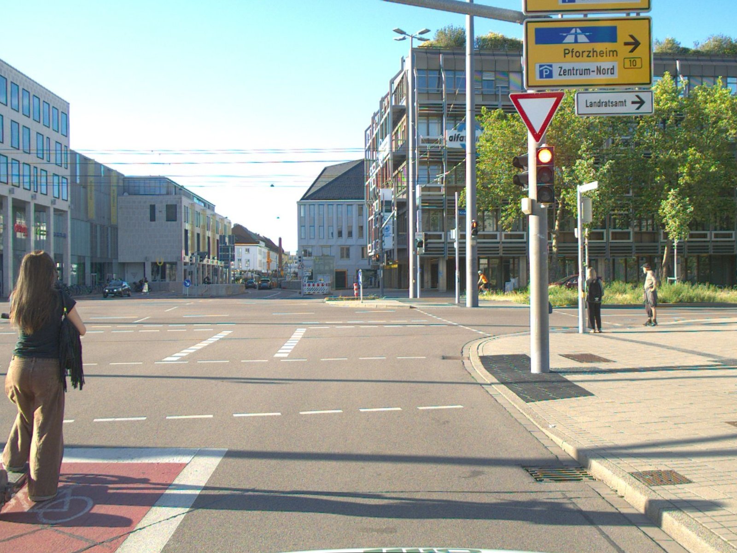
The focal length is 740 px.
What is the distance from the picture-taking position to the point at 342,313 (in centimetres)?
2594

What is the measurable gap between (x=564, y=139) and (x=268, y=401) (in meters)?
50.8

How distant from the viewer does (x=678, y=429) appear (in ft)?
22.9

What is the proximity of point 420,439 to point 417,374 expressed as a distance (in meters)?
4.11

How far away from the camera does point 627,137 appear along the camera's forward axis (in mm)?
67280

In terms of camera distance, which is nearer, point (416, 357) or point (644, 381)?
point (644, 381)

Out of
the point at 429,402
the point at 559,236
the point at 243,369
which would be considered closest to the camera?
the point at 429,402

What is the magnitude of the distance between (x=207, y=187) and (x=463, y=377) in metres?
28.3

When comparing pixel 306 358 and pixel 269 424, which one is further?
pixel 306 358

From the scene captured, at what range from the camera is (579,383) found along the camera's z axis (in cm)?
997

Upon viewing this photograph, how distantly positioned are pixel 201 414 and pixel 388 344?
788 centimetres

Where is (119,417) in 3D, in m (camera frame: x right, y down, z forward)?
(-2.64, 1.42, 7.94)

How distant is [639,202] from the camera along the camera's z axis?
58208 mm

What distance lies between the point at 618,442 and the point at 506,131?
51.2 m

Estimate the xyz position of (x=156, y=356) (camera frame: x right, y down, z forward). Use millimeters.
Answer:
(-3790, 1368, 13395)

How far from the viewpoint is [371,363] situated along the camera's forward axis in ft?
41.1

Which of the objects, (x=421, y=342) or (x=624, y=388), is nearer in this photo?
(x=624, y=388)

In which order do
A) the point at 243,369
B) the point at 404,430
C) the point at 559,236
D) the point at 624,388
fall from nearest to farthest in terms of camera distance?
the point at 404,430, the point at 624,388, the point at 243,369, the point at 559,236

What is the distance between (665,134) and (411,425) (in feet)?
189

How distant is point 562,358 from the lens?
13098 mm

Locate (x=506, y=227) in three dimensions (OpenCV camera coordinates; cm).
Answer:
(1365, -462, 7316)

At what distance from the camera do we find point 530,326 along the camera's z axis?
68.9ft

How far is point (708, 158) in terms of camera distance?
56491 millimetres
